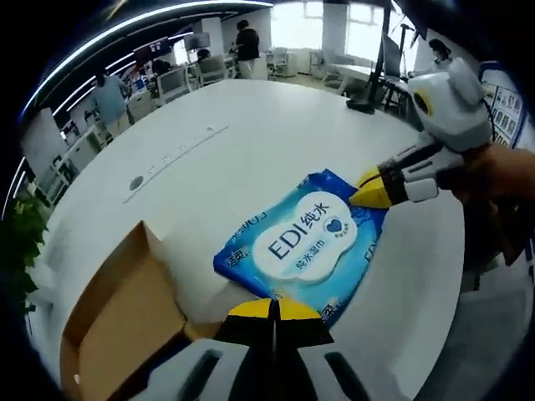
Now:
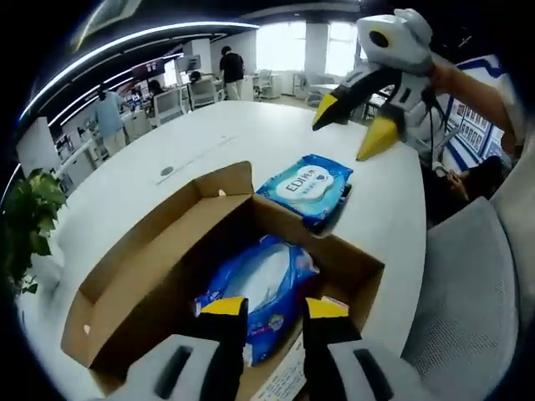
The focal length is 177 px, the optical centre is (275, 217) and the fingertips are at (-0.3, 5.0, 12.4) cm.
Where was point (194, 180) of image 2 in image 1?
[142, 224]
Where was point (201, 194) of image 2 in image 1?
[147, 245]
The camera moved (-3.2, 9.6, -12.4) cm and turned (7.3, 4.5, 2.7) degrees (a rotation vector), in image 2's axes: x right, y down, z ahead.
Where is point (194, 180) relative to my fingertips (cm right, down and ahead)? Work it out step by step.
In image 1: (142, 224)
Lens distortion: too large to triangulate
Estimated depth ~ 27.9 cm
Right of the camera ~ -14.1 cm
Down from the camera ~ -6.4 cm
Offset = (right, down, depth) - fingertips = (-14.1, -6.4, 27.9) - (-0.3, 5.0, 12.4) = (-13.8, -11.4, 15.5) cm
Is that point where the fingertips would close? no
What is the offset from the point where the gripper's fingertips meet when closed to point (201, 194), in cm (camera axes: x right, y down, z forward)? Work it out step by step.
In image 1: (147, 245)
Lens distortion: too large to triangulate
Estimated depth ~ 28.8 cm
Right of the camera ~ -13.1 cm
Down from the camera ~ -4.1 cm
Offset = (right, down, depth) - fingertips = (-13.1, -4.1, 28.8) - (-0.3, 5.0, 12.4) = (-12.8, -9.1, 16.4) cm
Is that point where the fingertips would close? no
